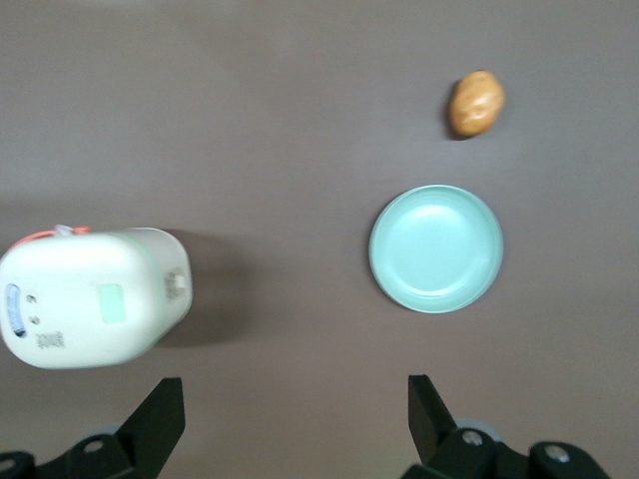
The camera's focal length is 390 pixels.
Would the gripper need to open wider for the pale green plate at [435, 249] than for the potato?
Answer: Yes.
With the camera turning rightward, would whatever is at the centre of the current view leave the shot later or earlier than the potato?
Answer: Earlier.
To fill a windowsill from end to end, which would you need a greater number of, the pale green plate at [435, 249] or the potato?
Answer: The potato.
